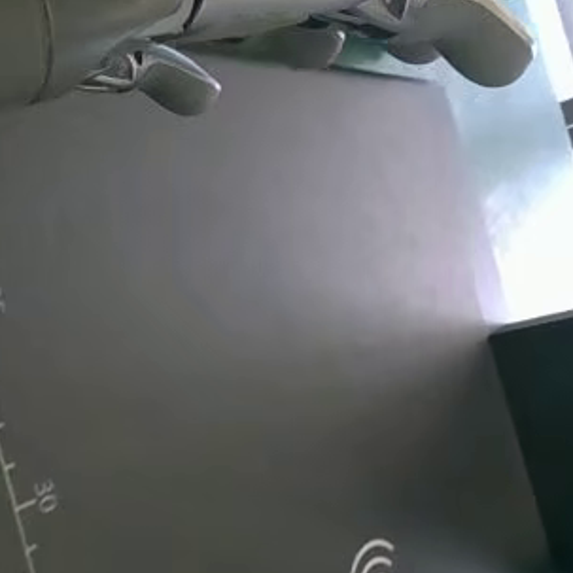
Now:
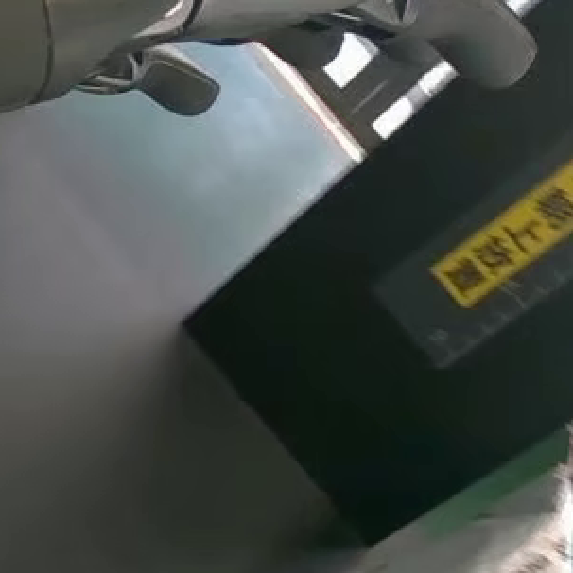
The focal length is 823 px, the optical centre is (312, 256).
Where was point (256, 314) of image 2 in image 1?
[561, 362]
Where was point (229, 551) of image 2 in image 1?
[479, 560]
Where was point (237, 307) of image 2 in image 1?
[546, 348]
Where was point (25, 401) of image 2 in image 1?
[385, 367]
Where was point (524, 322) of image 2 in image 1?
out of view
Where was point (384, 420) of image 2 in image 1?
out of view
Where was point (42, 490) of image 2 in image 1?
[383, 451]
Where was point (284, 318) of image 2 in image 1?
out of view
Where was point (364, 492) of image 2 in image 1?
out of view
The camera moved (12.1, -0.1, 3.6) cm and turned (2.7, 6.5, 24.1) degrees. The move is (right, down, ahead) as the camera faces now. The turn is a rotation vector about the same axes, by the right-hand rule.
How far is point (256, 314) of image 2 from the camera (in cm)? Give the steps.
Same point in image 1: (561, 362)
Lens distortion: small
Without the rotation = (561, 362) rotated by (-2.7, -6.5, -24.1) degrees = (494, 307)
Parallax in x = 494 - 256 = 238 px
Pixels from centre = 494 - 312 = 182 px
Depth = (focal length × move right - pixels from centre × move ahead) / parallax = (823 × 12.1 - 182 × 3.6) / 238 = (9958.3 - 655.2) / 238 = 9303.1 / 238 = 39.1 cm
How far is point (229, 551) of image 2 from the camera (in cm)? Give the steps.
Same point in image 1: (479, 560)
Lens distortion: small
Without the rotation = (479, 560) rotated by (-2.7, -6.5, -24.1) degrees = (504, 520)
Parallax in x = 504 - 229 = 275 px
Pixels from centre = 504 - 312 = 192 px
Depth = (focal length × move right - pixels from centre × move ahead) / parallax = (823 × 12.1 - 192 × 3.6) / 275 = (9958.3 - 691.2) / 275 = 9267.1 / 275 = 33.7 cm
